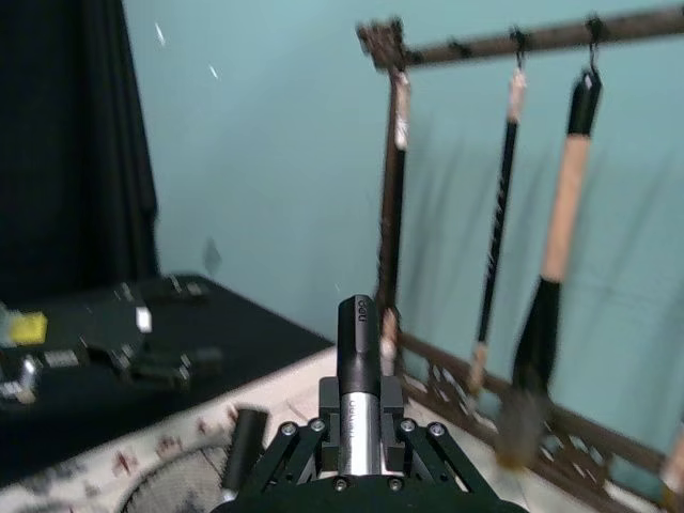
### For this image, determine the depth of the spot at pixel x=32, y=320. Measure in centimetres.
31 centimetres

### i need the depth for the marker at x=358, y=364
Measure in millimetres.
161 millimetres

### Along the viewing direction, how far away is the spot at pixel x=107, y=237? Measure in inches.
36 inches

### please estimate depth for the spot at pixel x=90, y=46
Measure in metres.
0.82 metres

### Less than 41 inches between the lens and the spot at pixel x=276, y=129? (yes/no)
Yes

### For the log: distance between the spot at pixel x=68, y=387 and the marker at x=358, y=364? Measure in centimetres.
44 centimetres

